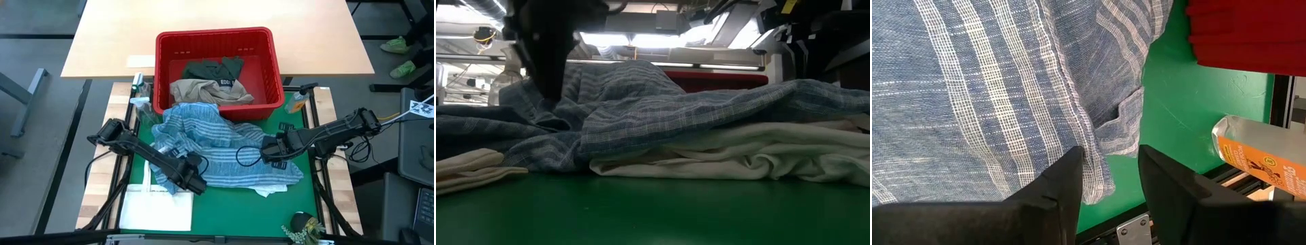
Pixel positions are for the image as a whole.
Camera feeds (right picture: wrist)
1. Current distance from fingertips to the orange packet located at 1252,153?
approx. 27.3 cm
